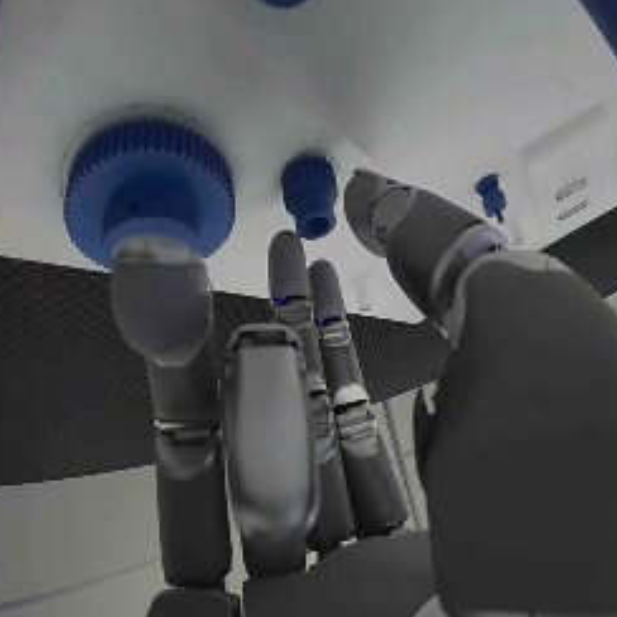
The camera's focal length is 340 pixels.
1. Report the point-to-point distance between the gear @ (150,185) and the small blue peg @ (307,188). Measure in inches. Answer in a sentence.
I'd say 2.2 inches.
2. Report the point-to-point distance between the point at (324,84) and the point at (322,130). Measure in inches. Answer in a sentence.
I'd say 0.7 inches.
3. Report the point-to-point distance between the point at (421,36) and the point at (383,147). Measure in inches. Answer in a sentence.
I'd say 1.8 inches.
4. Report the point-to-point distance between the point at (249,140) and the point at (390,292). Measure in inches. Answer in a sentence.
I'd say 6.9 inches.
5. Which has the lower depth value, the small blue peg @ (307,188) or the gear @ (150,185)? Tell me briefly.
The gear, I think.
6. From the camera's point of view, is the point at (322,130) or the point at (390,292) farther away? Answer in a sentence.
The point at (390,292) is the more distant one.
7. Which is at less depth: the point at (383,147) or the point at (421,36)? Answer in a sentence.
Pretty sure it's the point at (421,36).
